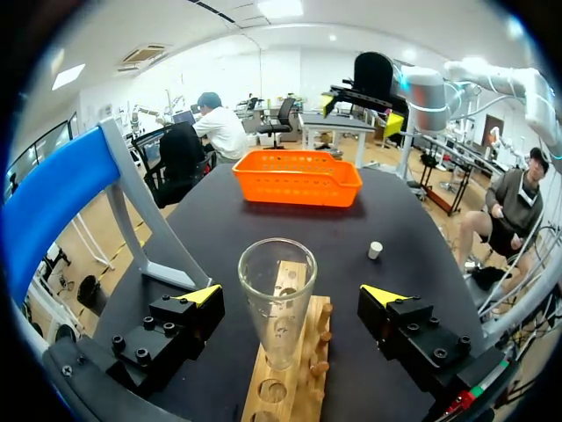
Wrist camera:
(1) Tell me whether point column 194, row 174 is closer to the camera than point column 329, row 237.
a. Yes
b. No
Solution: b
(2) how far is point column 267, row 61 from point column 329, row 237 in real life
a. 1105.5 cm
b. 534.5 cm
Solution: b
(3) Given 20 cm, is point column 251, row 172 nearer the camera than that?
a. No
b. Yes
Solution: a
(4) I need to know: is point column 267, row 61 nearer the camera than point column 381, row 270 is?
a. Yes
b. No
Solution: b
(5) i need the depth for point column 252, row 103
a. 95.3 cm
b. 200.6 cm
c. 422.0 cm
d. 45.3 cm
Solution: b
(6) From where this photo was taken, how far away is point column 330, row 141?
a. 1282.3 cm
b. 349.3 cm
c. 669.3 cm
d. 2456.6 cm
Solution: b
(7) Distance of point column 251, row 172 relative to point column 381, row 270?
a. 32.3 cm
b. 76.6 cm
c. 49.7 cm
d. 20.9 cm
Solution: a
